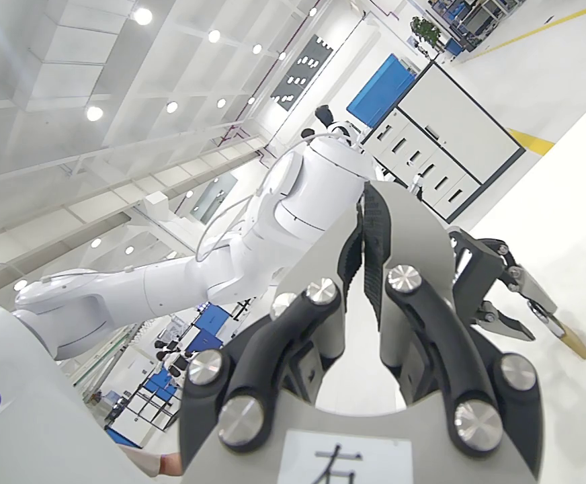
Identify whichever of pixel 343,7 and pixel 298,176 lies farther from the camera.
pixel 343,7

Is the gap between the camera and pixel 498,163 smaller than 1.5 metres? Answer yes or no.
no

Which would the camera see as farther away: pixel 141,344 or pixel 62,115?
pixel 141,344

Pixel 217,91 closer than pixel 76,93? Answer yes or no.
no

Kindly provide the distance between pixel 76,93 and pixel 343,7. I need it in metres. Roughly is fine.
5.0 metres

